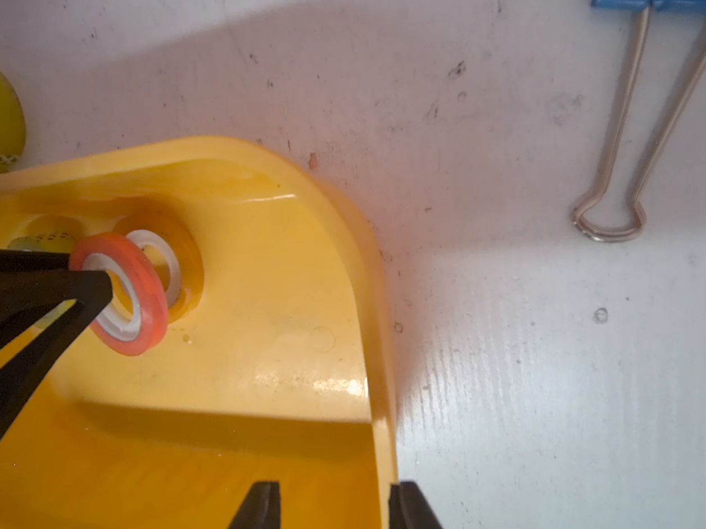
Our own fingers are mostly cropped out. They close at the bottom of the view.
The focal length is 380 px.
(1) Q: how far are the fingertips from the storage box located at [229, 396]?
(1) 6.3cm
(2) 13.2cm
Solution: 2
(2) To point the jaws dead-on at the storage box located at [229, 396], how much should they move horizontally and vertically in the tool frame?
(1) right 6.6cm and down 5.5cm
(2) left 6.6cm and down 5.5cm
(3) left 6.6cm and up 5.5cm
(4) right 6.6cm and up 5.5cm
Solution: 2
